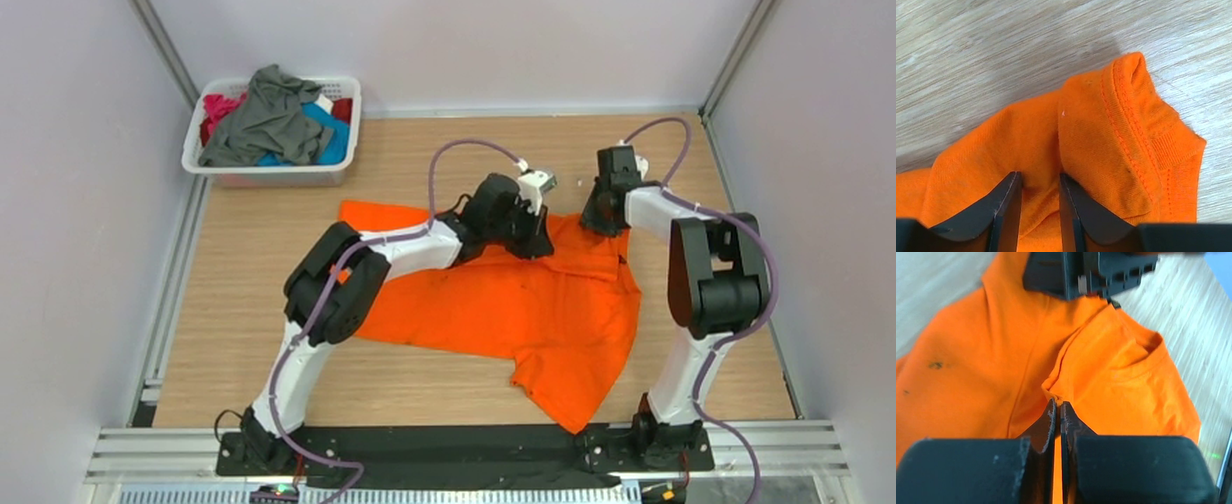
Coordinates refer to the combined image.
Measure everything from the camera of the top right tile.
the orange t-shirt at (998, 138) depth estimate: 13.7 centimetres
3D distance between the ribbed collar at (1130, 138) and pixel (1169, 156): 3.3 centimetres
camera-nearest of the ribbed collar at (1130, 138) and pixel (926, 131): The ribbed collar at (1130, 138)
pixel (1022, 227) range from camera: 14.6 centimetres
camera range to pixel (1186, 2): 12.7 centimetres
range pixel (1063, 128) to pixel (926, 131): 8.2 centimetres
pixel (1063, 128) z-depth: 11.6 centimetres
